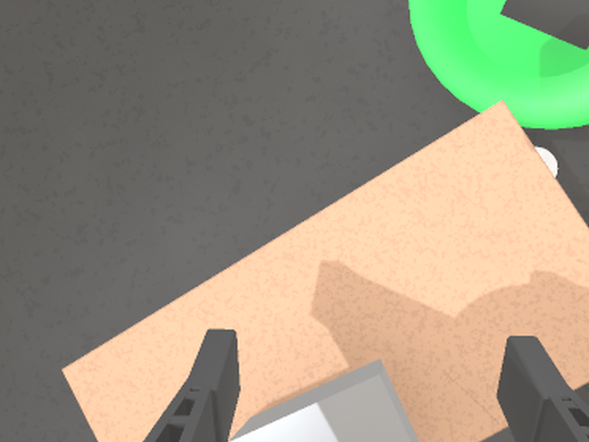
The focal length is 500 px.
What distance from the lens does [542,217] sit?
0.185 meters

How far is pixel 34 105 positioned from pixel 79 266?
0.341 feet

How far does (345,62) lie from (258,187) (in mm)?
86

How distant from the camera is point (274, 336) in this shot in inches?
7.81

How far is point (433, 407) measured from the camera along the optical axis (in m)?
0.185

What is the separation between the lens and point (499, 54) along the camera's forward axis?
0.879ft

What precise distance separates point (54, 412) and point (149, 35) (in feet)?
0.751

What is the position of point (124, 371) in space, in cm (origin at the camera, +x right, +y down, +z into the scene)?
(-7.0, 6.2, 20.8)

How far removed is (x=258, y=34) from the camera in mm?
297

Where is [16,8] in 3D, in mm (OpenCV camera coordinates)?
(-172, -131, 327)

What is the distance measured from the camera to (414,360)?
18.8cm

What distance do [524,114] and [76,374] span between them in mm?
241

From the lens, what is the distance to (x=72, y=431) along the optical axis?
0.294 m

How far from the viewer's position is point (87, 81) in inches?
12.35
